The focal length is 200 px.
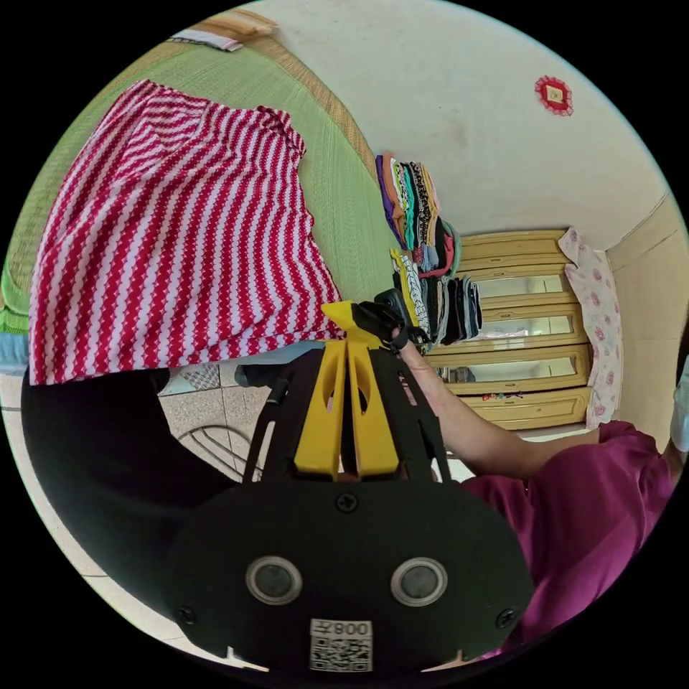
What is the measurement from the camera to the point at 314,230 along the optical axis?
0.365 metres

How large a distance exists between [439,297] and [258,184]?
57.14 inches

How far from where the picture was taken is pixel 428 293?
4.666ft

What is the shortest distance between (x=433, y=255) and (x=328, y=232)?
4.393 ft

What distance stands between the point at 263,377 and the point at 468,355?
1890 millimetres

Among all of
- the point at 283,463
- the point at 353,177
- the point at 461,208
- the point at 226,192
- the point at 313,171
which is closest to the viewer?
the point at 283,463

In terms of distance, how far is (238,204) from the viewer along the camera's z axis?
0.189 metres

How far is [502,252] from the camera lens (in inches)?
59.37

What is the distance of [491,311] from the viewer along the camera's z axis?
1659mm

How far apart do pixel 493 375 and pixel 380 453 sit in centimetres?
217.9

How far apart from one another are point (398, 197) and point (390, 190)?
0.235 feet

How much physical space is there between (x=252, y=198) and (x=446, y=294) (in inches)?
59.11

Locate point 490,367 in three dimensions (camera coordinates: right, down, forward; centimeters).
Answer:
(142.9, 16.4, 169.9)

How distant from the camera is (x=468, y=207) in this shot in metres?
1.282

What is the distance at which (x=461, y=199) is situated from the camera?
3.966 feet

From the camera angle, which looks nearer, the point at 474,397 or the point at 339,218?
the point at 339,218

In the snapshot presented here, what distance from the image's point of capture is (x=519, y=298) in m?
1.491

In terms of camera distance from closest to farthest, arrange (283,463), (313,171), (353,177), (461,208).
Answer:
1. (283,463)
2. (313,171)
3. (353,177)
4. (461,208)

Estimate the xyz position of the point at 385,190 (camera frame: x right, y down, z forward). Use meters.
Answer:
(0.207, -0.843, 0.858)

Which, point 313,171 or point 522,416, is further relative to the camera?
point 522,416

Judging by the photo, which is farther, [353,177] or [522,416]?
[522,416]

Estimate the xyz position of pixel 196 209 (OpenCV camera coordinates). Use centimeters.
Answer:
(-15.9, -15.0, 14.7)

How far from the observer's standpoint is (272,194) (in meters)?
0.227
